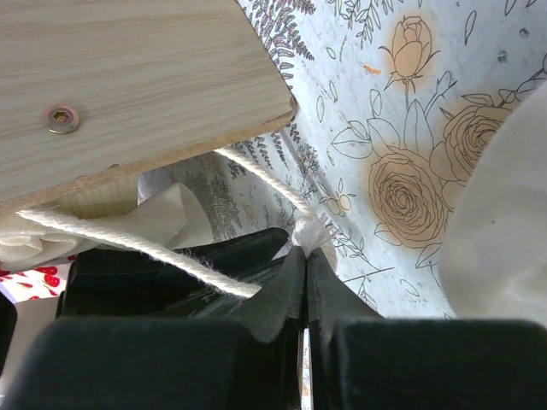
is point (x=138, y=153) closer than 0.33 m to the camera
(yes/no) Yes.
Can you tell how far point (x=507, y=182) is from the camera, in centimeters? It's roughly 8.1 cm from the lens.
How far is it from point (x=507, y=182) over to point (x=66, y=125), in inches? Straight line: 5.7 in.
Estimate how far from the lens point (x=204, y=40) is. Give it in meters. Around 0.178 m.
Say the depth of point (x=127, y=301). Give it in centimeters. Close to 21.9 cm.
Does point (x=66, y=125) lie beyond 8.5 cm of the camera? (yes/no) Yes.
